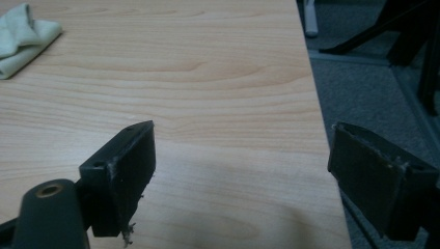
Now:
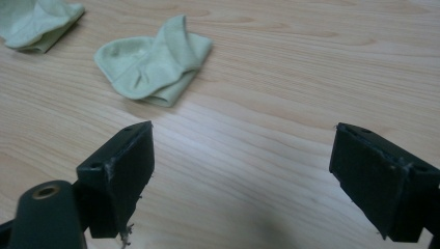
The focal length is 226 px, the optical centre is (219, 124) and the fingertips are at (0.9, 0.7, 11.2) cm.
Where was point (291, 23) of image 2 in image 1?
[140, 8]
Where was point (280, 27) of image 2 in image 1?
[131, 12]
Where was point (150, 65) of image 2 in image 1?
out of view
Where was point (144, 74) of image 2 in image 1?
out of view
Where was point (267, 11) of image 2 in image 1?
[121, 3]
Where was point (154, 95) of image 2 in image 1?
out of view
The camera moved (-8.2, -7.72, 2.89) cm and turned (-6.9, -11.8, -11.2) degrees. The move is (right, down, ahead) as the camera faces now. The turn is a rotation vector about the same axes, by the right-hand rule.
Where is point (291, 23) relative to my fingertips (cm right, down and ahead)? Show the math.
In image 1: (140, 8)
Lens distortion: small
With the camera's turn undone = (140, 8) rotated by (6.9, 11.8, 11.2) degrees = (212, -33)
Parallax in x = 212 - 291 = -79 px
Pixels from centre = 212 - 219 = -7 px
Depth = (focal length * move right - pixels from centre * move ahead) / parallax = (226 * (-8.2) - (-7) * 2.89) / (-79) = (-1853.2 - (-20.23)) / (-79) = -1832.97 / (-79) = 23.2 cm
Right of the camera = (x - centre x) * depth / focal length = (291 - 219) * 23.2 / 226 = 7.4 cm
Down from the camera = (y - centre y) * depth / focal length = (23 - 124) * 23.2 / 226 = -10.4 cm
Offset = (right, down, depth) - fingertips = (7.4, -10.4, 23.2) - (0.9, 0.7, 11.2) = (6.5, -11.1, 12.0) cm
Would the fingertips close on that exact spot? no
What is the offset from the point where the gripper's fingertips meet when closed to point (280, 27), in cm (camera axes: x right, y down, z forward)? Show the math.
In image 1: (131, 12)
Lens distortion: small
With the camera's turn undone = (131, 12) rotated by (6.9, 11.8, 11.2) degrees = (203, -29)
Parallax in x = 203 - 280 = -77 px
Pixels from centre = 203 - 219 = -16 px
Depth = (focal length * move right - pixels from centre * move ahead) / parallax = (226 * (-8.2) - (-16) * 2.89) / (-77) = (-1853.2 - (-46.24)) / (-77) = -1806.96 / (-77) = 23.5 cm
Right of the camera = (x - centre x) * depth / focal length = (280 - 219) * 23.5 / 226 = 6.3 cm
Down from the camera = (y - centre y) * depth / focal length = (27 - 124) * 23.5 / 226 = -10.1 cm
Offset = (right, down, depth) - fingertips = (6.3, -10.1, 23.5) - (0.9, 0.7, 11.2) = (5.4, -10.8, 12.3) cm
Would the fingertips close on that exact spot? no
